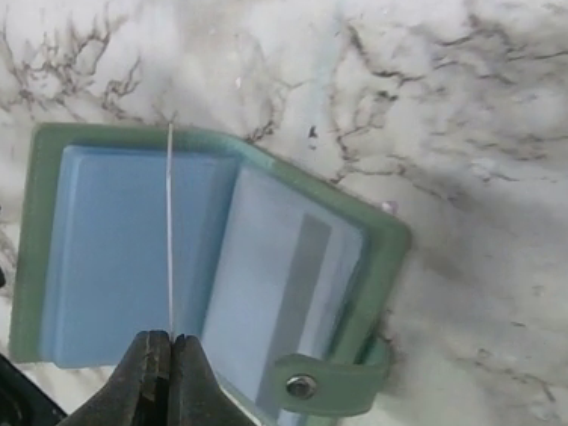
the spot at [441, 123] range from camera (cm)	20.7
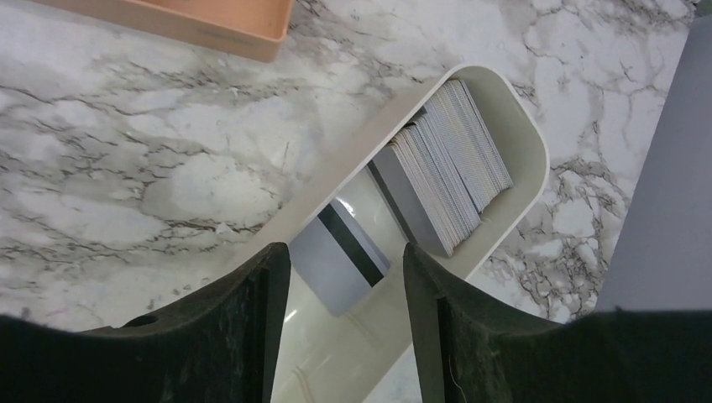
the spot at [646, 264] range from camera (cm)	37.9
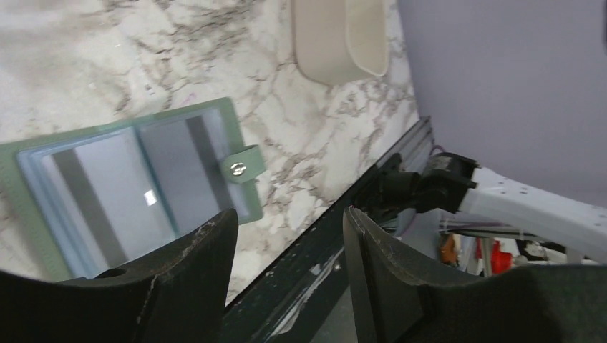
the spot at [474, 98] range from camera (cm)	68.1
